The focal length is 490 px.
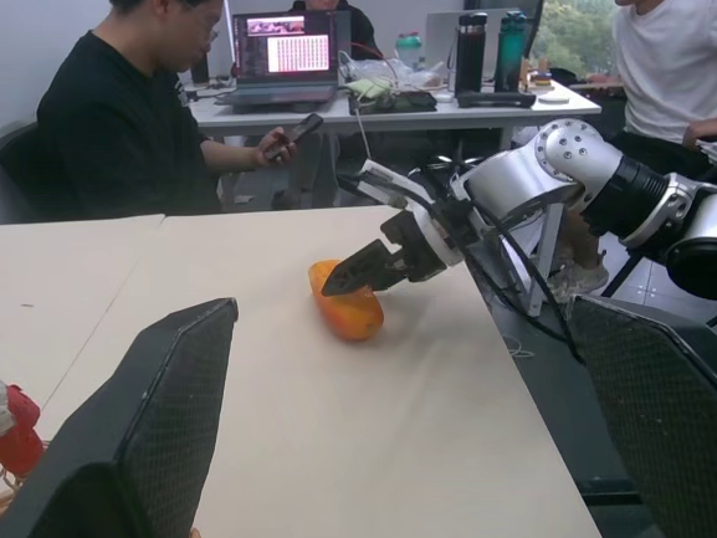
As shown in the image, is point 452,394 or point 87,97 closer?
point 452,394

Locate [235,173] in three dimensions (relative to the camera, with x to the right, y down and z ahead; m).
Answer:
(-0.295, -0.229, 1.173)

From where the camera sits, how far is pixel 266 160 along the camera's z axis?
44.46 inches

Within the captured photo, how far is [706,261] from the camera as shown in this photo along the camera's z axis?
37.1 cm

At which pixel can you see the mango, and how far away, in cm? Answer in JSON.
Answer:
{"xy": [351, 313], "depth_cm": 46.1}

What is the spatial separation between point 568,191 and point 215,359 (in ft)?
1.232

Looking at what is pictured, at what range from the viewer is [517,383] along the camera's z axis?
1.358 feet

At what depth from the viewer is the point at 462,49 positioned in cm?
126.1

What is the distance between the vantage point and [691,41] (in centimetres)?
120.4

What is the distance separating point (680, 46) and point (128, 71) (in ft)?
4.163

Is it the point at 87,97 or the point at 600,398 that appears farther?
the point at 87,97

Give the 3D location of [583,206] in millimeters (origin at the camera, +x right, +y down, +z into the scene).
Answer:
(185, -51, 410)

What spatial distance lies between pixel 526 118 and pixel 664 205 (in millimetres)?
943

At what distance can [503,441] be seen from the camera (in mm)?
367

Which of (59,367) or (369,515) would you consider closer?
(369,515)

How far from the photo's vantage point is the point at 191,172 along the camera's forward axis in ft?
3.421

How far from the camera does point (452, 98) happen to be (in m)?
1.345

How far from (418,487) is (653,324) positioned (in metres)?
0.291
